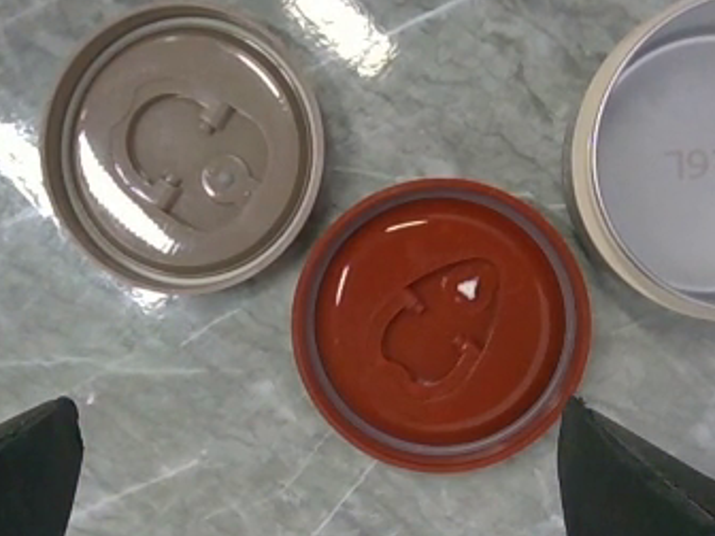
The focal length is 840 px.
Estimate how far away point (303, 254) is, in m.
0.352
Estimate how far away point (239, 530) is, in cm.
36.6
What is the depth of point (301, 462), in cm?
36.1
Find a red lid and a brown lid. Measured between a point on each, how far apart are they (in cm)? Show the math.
Red lid: pixel (439, 326), depth ≈ 34.2 cm
Brown lid: pixel (184, 145), depth ≈ 34.7 cm
Offset across the image ≈ 12.9 cm
Depth offset = 34.7 - 34.2 = 0.5 cm
Total distance = √(offset across the image² + depth offset²) = √(12.9² + 0.5²) = 12.9 cm
